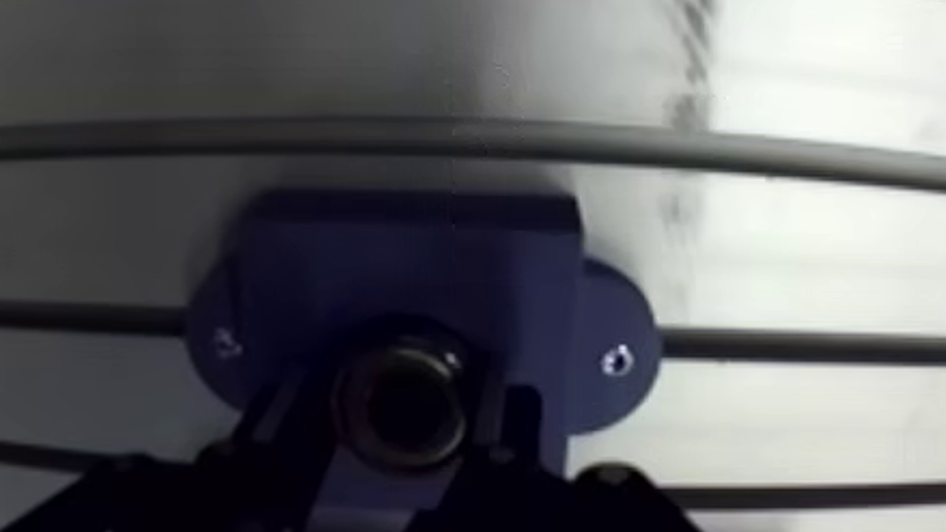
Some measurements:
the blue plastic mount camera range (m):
0.175
